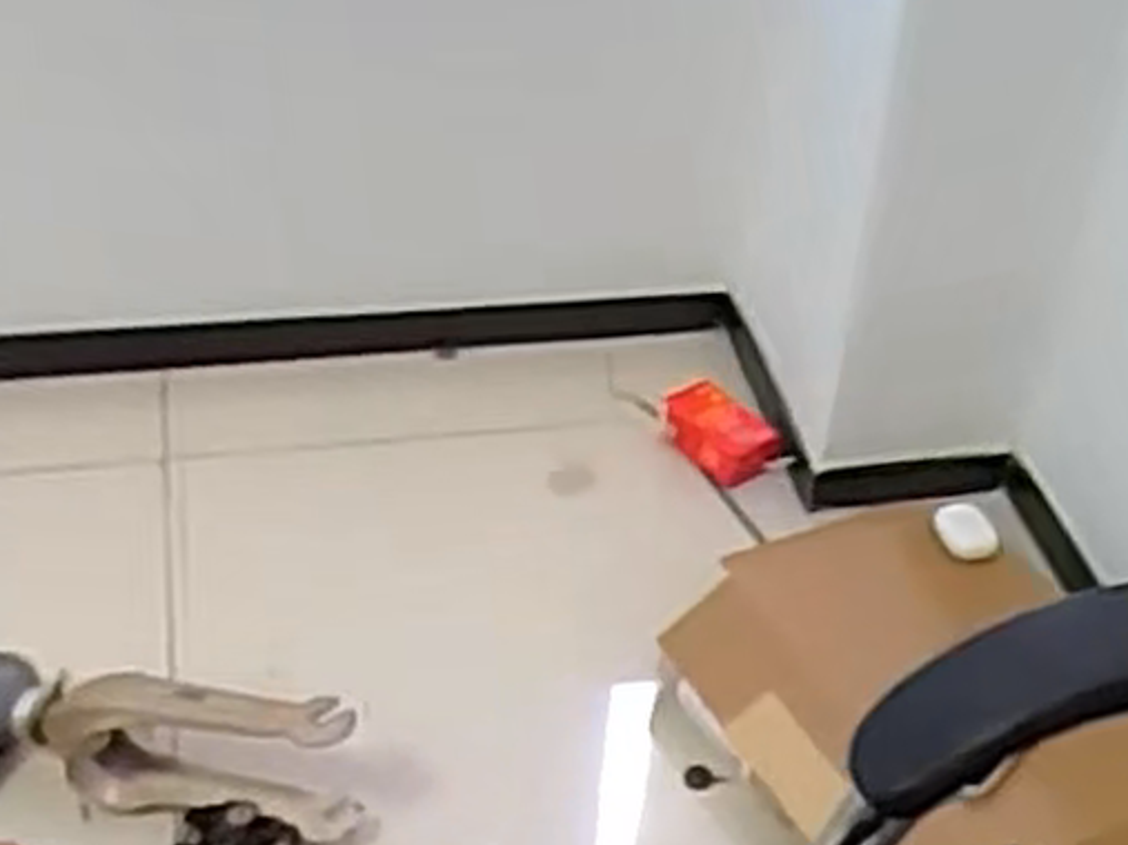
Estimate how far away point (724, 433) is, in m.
1.668
